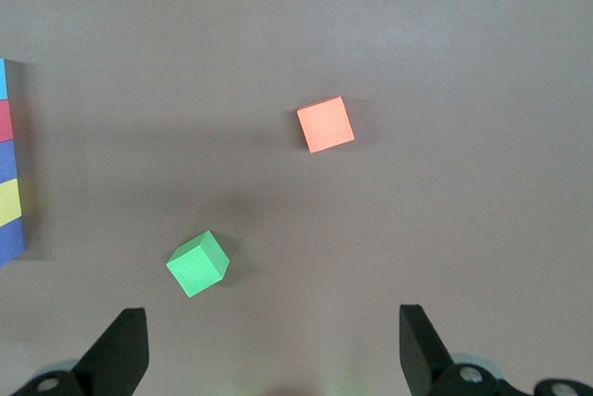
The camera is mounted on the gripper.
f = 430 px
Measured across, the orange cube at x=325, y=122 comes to 0.062 m.
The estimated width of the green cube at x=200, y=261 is 0.078 m.
